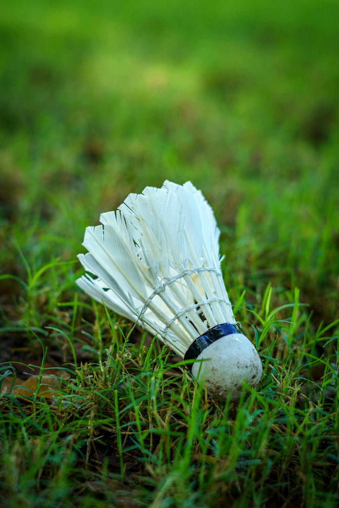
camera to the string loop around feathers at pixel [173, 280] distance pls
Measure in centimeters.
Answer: 20.4 centimetres
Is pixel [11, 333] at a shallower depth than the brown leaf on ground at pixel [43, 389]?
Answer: no
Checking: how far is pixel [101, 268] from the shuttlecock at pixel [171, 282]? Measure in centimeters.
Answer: 2.8 centimetres
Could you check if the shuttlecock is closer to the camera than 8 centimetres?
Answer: no
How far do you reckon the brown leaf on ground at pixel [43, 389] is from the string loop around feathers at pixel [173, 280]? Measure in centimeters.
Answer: 6.8 centimetres
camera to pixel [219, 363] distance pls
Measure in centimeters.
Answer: 19.1 centimetres
